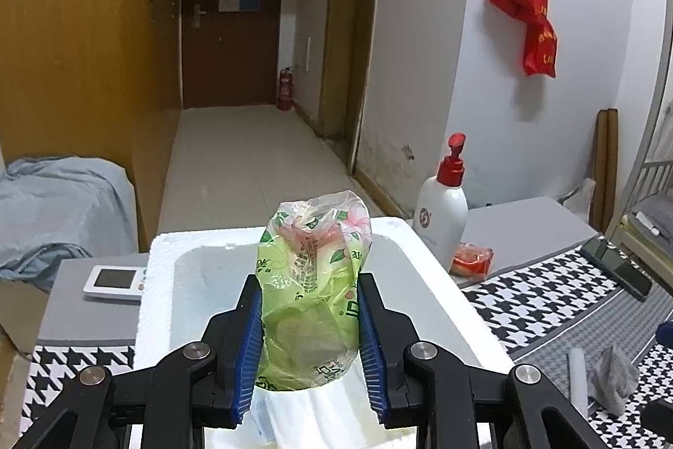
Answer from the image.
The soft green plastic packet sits 5 inches from the camera.
